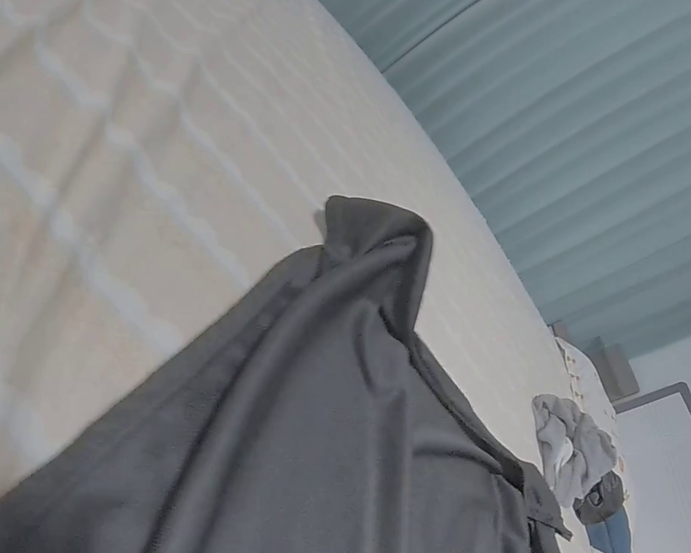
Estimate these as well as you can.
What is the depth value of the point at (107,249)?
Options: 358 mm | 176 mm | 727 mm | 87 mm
176 mm
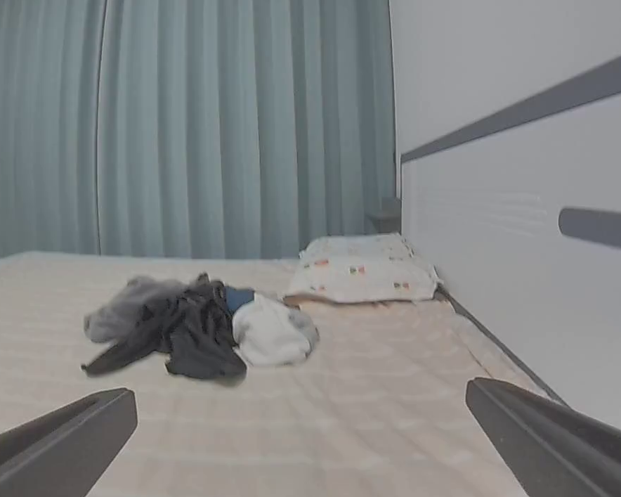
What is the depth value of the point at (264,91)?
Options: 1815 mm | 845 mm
1815 mm
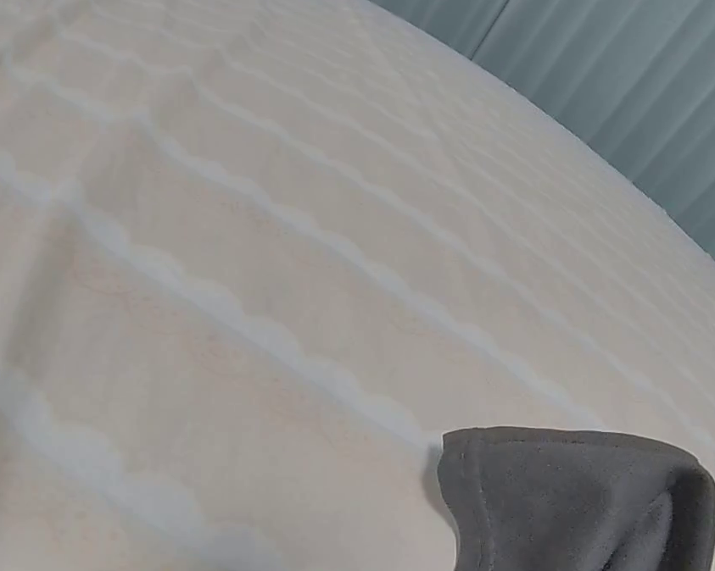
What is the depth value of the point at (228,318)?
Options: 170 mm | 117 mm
170 mm
